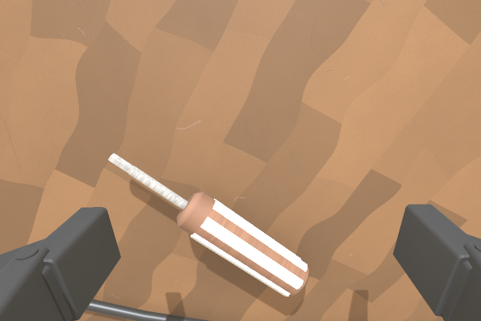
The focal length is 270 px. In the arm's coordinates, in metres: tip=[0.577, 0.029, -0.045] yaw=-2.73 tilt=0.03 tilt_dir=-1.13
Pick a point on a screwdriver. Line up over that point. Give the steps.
Screwdriver: pixel (231, 236)
Going straight down, the gripper lands at: (256, 182)
Error right in the image ≈ -0.012 m
Error up in the image ≈ -0.018 m
Image right, in the arm's axes = (cos(yaw), sin(yaw)) = (cos(-2.73), sin(-2.73)) = (-0.916, -0.400)
Image up, in the arm's axes = (-sin(yaw), cos(yaw)) = (0.400, -0.916)
Move = error right · image right + error up · image up = -0.012 · (-0.916, -0.400) + (-0.018) · (0.400, -0.916) = (0.004, 0.021) m
New position = tip + move = (0.577, 0.029) + (0.004, 0.021) = (0.581, 0.050) m
Distance to move = √(0.004² + 0.021²) = 0.021 m
Lined up before moving (within 0.02 m)? 0.021 ≥ 0.02, so no
